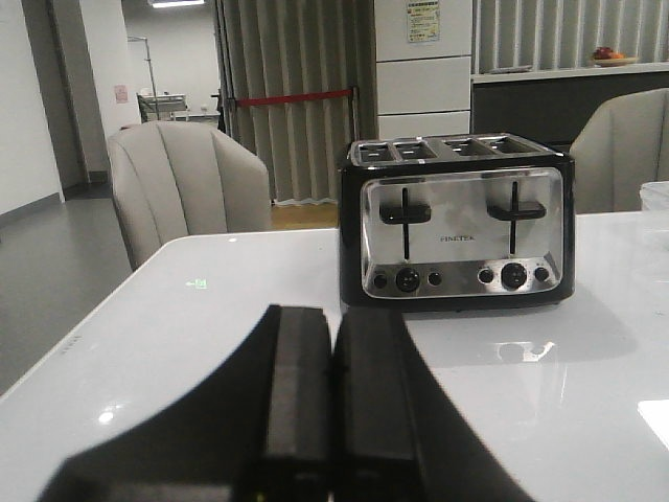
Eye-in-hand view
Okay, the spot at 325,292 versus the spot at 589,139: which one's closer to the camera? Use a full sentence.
Between the spot at 589,139 and the spot at 325,292, the nearer to the camera turns out to be the spot at 325,292.

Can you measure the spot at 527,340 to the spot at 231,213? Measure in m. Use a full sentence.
Taking depth into account, the spot at 527,340 and the spot at 231,213 are 1.238 m apart.

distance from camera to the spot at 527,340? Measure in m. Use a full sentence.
Along the camera's viewing axis, the spot at 527,340 is 0.520 m out.

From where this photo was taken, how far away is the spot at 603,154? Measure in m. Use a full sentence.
The camera depth at the spot at 603,154 is 1.597 m.

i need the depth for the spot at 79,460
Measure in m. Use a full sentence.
Measured from the camera, the spot at 79,460 is 0.060 m away.

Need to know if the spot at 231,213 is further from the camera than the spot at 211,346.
Yep.

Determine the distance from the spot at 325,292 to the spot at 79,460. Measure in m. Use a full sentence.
The segment joining the spot at 325,292 and the spot at 79,460 has a length of 0.609 m.

